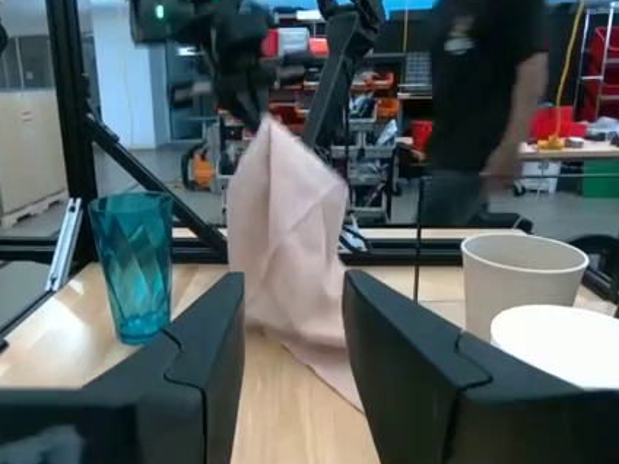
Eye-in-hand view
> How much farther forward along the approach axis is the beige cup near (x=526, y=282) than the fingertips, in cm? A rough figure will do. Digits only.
17
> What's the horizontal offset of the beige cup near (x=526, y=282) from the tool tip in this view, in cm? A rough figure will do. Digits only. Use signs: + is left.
-17
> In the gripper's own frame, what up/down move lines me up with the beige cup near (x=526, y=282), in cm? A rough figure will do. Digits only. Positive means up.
-10
